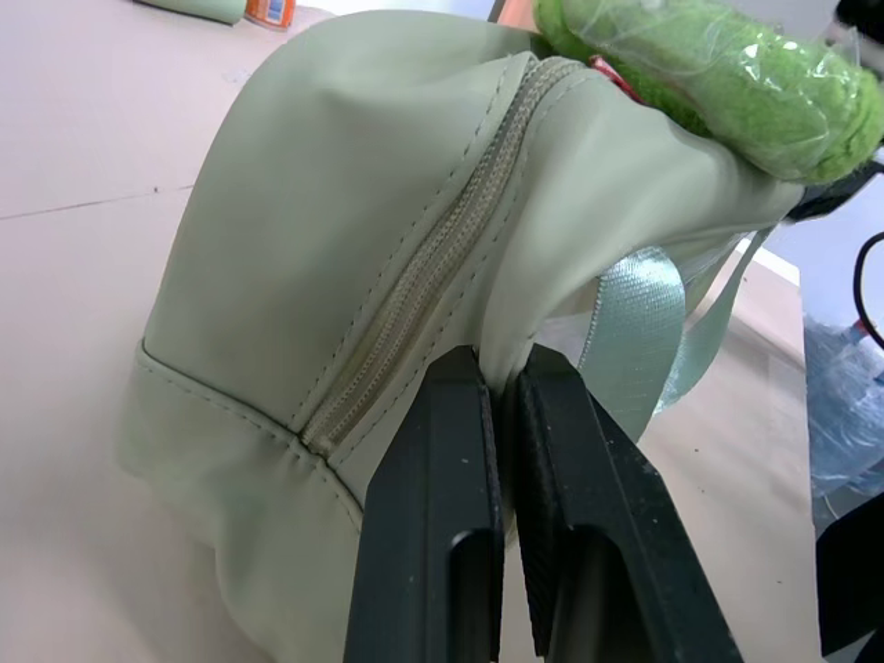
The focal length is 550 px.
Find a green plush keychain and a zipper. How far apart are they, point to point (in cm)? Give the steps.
Green plush keychain: at (778, 97), depth ≈ 10.4 cm
Zipper: at (388, 339), depth ≈ 10.9 cm
Difference across the image ≈ 8.9 cm
Depth difference = 10.9 - 10.4 = 0.5 cm
Straight-line distance = √(difference across the image² + depth difference²) = √(8.9² + 0.5²) = 8.9 cm
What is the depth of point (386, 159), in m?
0.11
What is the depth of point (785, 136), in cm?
10.6
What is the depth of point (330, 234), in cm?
11.1
